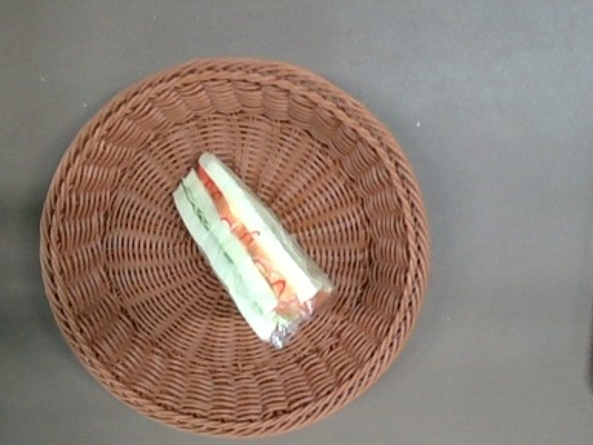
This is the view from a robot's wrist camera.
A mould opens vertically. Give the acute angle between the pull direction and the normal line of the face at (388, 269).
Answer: 63°
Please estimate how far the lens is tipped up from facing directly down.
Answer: 11°
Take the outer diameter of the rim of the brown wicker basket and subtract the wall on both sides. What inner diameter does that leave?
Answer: 273 mm
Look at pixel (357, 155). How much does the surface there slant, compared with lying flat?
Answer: 61°
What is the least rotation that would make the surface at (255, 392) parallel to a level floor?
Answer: 55°
